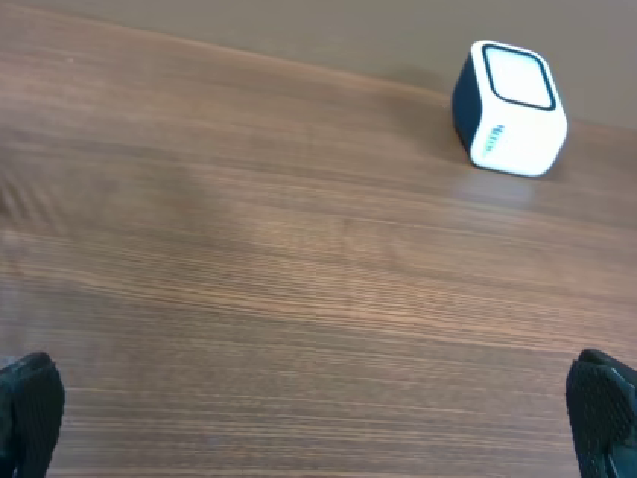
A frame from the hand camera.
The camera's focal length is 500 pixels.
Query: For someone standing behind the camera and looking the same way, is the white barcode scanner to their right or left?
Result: Right
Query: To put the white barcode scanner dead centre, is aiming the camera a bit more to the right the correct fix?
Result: Yes
